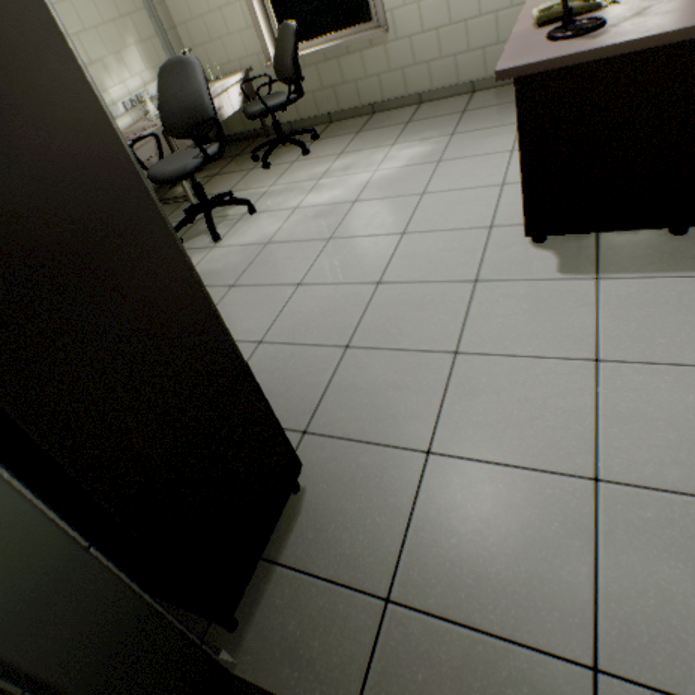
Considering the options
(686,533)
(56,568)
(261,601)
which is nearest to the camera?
(56,568)

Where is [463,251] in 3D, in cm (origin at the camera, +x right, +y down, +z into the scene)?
(60, -52, 259)

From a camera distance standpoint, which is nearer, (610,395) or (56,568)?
(56,568)

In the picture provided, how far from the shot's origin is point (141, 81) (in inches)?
180

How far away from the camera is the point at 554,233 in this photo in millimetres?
2371

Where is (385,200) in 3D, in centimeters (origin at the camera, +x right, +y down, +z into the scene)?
(25, -103, 332)

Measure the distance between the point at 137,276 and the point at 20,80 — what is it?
1.35 feet

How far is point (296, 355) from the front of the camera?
2323 millimetres

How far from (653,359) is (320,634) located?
1.42 metres

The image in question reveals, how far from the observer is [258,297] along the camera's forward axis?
111 inches

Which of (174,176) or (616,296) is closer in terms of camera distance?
(616,296)

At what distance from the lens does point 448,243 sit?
8.82 ft

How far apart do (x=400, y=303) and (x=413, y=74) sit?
3267 millimetres

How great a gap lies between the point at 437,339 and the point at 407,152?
2.32 metres

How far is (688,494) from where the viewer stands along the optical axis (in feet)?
4.70

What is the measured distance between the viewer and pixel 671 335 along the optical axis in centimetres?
184

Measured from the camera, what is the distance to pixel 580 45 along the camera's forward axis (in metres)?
1.80

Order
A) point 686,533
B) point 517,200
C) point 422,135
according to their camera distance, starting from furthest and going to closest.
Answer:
point 422,135, point 517,200, point 686,533

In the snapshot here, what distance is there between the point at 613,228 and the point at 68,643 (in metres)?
2.46

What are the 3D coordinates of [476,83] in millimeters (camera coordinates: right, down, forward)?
(1180, -2464, 4433)

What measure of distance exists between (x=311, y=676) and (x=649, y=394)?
1349 mm

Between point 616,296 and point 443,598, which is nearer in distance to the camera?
point 443,598

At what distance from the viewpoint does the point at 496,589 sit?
1.37 metres
